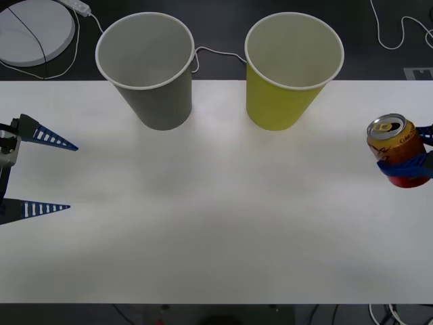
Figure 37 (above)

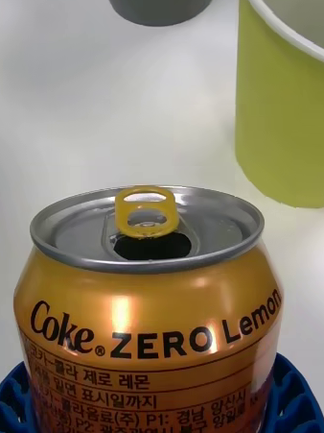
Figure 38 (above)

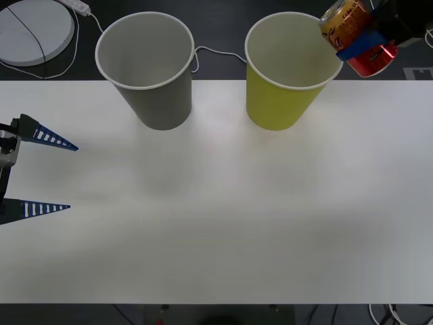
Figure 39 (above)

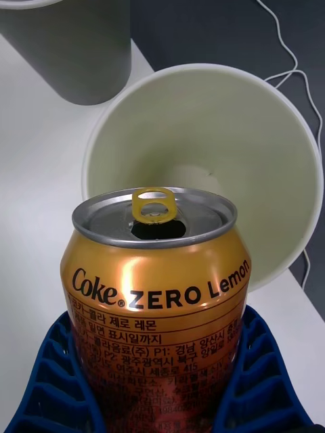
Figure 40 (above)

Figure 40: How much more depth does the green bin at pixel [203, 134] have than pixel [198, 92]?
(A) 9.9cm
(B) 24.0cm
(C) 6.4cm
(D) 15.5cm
C

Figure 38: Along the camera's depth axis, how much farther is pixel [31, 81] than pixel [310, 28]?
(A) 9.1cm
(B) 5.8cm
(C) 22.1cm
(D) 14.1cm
D

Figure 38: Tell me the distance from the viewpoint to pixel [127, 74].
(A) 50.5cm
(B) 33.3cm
A

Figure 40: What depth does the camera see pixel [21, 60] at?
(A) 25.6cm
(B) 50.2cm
B

